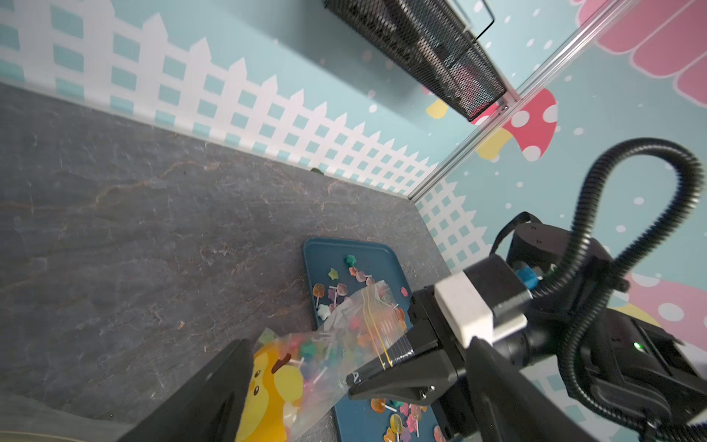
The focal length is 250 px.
hand lateral shift for the blue tray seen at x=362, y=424 - 7 mm to the right.
Aim at the blue tray image vertical direction - Down.
approach-axis distance from the gripper tips to the blue tray - 126 mm.
